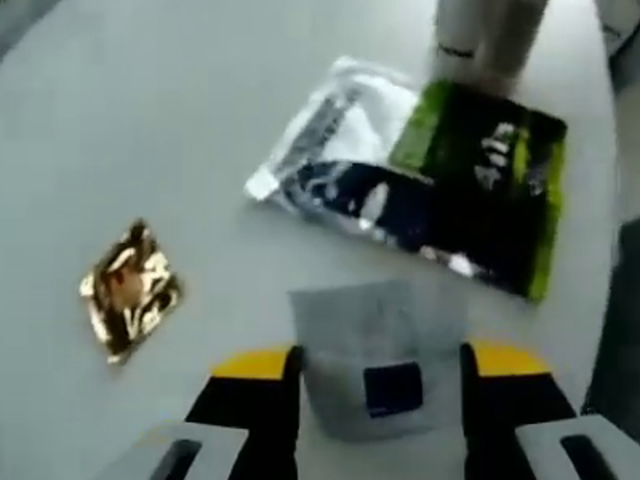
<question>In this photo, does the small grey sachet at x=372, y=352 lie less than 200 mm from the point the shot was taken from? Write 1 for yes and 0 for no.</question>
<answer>1</answer>
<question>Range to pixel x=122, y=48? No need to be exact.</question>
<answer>approximately 285 mm</answer>
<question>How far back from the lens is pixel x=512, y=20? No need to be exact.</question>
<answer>approximately 127 mm</answer>
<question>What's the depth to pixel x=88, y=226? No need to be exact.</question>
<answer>approximately 193 mm</answer>
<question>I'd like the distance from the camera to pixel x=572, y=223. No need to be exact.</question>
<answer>approximately 141 mm</answer>
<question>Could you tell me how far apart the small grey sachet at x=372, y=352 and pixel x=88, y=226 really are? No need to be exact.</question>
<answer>approximately 195 mm</answer>
